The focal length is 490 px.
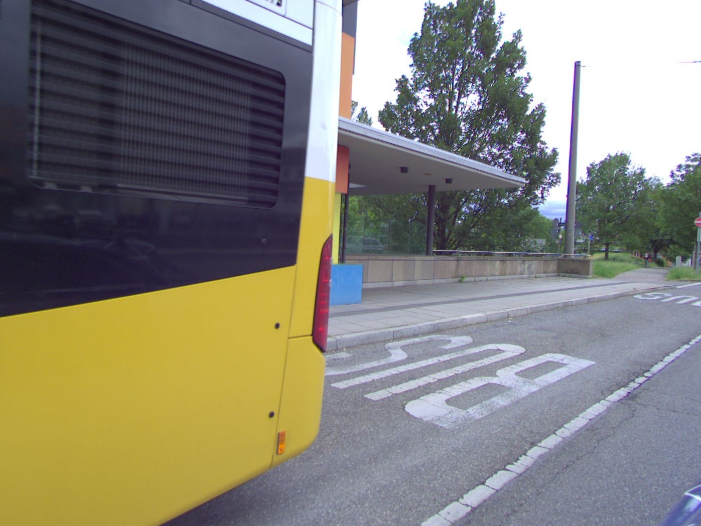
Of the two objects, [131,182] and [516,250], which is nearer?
[131,182]

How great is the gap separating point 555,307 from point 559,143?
49.2ft

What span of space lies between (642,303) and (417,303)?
8281 mm

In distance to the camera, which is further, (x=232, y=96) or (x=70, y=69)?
(x=232, y=96)

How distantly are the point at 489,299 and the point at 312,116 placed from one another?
10.3 m

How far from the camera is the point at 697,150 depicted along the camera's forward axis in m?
40.4

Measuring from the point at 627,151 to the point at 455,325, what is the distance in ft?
210

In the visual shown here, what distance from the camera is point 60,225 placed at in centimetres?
167

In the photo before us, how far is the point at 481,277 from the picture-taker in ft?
62.9

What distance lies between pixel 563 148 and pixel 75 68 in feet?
85.7

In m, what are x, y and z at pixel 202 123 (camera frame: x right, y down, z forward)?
(-0.64, -0.58, 2.08)

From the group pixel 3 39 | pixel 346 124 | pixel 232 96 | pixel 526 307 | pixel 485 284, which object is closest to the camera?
pixel 3 39

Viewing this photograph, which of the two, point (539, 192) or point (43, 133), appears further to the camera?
point (539, 192)

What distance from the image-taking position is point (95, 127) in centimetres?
175

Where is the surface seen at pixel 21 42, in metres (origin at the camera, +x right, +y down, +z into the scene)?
(-1.16, -0.75, 1.62)

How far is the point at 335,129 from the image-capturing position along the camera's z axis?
2644mm

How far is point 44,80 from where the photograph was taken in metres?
1.55

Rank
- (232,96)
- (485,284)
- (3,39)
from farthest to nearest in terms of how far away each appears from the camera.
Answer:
(485,284) → (232,96) → (3,39)

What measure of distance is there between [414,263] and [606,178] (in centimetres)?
5535

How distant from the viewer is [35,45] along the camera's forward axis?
163cm

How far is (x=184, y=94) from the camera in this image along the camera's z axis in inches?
80.2

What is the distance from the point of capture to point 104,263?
5.54ft

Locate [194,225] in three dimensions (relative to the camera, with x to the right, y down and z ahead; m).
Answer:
(-0.64, -0.15, 1.99)
